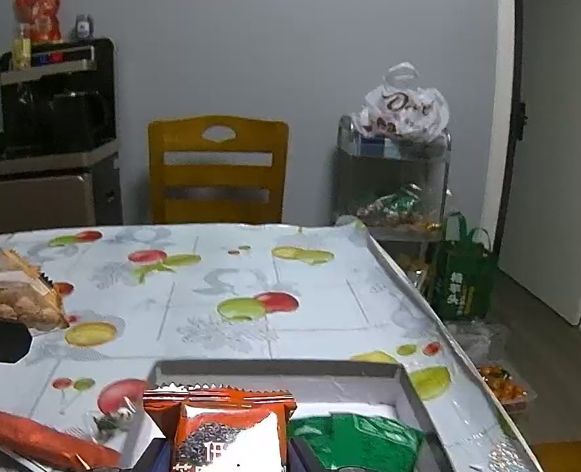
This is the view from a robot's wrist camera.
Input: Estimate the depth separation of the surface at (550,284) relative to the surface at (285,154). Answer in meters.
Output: approx. 1.00 m
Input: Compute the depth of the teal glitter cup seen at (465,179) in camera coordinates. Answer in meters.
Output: There isn't a teal glitter cup in this view.
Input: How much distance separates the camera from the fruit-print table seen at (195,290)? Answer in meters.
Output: approx. 0.57 m
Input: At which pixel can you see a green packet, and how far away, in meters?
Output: (352,447), 0.22 m
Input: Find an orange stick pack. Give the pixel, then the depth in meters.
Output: (25,437), 0.27 m
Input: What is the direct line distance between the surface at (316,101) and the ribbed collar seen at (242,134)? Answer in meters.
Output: I can't spot any ribbed collar.
